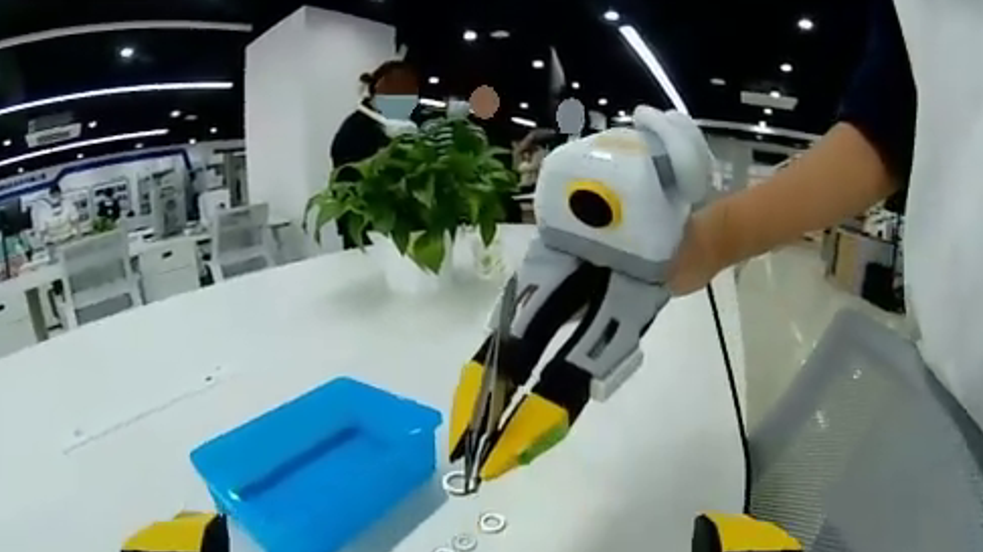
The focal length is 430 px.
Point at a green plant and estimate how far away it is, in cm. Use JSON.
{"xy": [419, 197], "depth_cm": 65.9}
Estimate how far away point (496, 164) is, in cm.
76.3
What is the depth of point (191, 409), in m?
0.421
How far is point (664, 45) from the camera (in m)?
3.479
